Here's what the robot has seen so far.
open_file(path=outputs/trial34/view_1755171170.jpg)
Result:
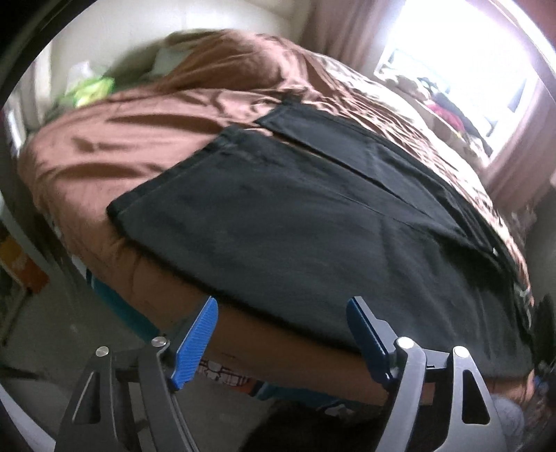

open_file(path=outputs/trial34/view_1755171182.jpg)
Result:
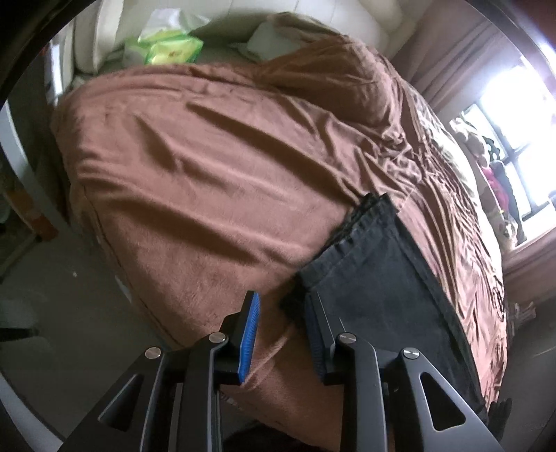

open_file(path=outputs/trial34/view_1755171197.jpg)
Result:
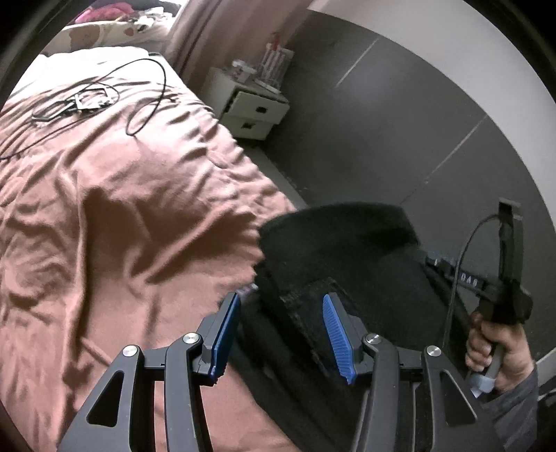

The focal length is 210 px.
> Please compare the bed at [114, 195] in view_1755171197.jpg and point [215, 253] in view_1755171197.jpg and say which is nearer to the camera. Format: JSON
{"result": "bed at [114, 195] in view_1755171197.jpg"}
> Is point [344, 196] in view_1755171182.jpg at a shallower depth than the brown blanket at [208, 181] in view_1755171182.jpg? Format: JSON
{"result": false}
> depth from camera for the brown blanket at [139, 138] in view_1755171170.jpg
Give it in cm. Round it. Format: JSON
{"result_cm": 22}
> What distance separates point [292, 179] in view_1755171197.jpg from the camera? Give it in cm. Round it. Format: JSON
{"result_cm": 126}
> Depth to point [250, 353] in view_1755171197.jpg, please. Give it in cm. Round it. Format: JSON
{"result_cm": 16}
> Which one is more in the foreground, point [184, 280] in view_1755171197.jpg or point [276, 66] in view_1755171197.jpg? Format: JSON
{"result": "point [184, 280] in view_1755171197.jpg"}
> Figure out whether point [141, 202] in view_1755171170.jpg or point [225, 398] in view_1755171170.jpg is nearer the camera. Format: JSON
{"result": "point [141, 202] in view_1755171170.jpg"}
